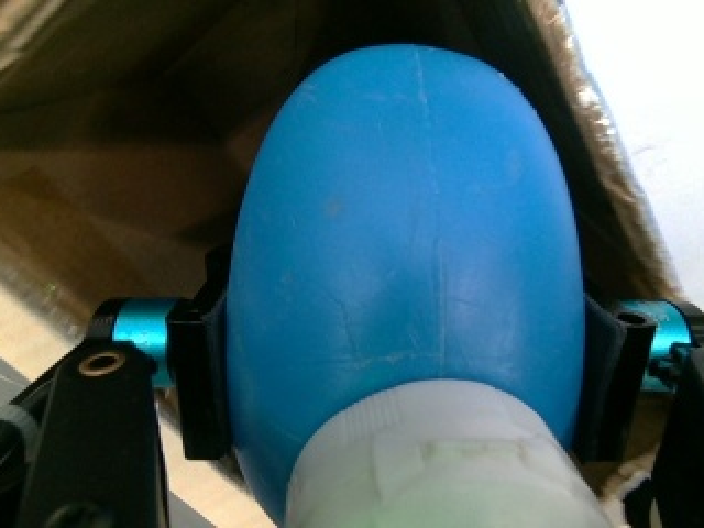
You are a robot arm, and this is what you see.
Tell me how far it is between the point at (56, 117) and the point at (267, 423). Answer in millimeters. Leave out the unit.
93
The point at (128, 405) is how far from the point at (306, 370)? Answer in millimeters. Leave out the unit.
25
Between the point at (628, 95) and the point at (128, 405), what's closest to the camera?
point at (128, 405)
I'm wondering how far the point at (702, 141) is from the point at (628, 95). Answer in millimeters. Leave out the unit.
50
Which one is closer up, the point at (702, 141) or the point at (287, 434)?
point at (287, 434)
Depth to the point at (56, 117), please. Answer in millimeters. Leave out the unit.
114
Along the viewing direction, how far away is the point at (267, 423)? Answer in millimeters. Leave out the unit.
75
